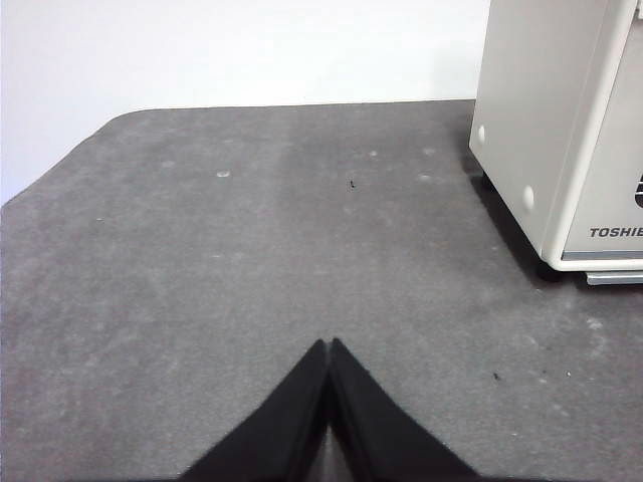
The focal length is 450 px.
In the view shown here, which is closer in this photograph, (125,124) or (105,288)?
(105,288)

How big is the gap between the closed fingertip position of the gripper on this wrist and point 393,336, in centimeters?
17.5

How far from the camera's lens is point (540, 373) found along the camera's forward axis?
0.866 ft

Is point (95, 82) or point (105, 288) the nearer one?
point (105, 288)

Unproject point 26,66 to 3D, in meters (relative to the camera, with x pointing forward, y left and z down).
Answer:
(0.663, 0.439, -0.255)

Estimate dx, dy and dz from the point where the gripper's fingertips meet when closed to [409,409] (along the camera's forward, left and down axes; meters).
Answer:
(0.123, -0.042, 0.061)

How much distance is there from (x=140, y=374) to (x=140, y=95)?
21.36 inches

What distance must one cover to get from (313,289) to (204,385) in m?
0.103

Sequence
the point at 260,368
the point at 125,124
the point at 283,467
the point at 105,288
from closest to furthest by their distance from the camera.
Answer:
the point at 283,467, the point at 260,368, the point at 105,288, the point at 125,124

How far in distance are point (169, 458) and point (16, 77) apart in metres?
0.679

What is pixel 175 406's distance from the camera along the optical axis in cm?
25.3

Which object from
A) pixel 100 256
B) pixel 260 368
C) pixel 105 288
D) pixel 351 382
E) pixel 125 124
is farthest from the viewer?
pixel 125 124

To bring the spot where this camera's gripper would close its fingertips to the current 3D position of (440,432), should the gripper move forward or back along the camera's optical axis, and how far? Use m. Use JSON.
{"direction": "forward", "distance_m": 0.111}

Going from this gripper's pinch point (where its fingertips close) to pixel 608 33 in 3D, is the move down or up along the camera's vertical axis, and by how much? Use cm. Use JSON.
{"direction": "up", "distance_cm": 13.2}

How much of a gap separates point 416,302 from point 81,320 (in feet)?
0.754

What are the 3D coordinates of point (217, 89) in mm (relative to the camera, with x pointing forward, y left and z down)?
(691, 169, -230)

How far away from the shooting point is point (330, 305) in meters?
0.318

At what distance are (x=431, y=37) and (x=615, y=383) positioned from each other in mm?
549

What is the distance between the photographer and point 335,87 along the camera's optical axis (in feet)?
2.278

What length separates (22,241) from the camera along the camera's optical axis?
1.319ft

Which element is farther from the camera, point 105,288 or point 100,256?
point 100,256

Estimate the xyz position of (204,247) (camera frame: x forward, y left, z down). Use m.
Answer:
(0.385, 0.105, 0.005)

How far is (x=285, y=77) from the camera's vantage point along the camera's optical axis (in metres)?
0.683

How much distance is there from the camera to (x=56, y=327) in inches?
12.14

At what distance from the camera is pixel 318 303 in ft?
1.048

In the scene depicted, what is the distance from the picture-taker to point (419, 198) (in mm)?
445

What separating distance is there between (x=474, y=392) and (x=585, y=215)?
0.417ft
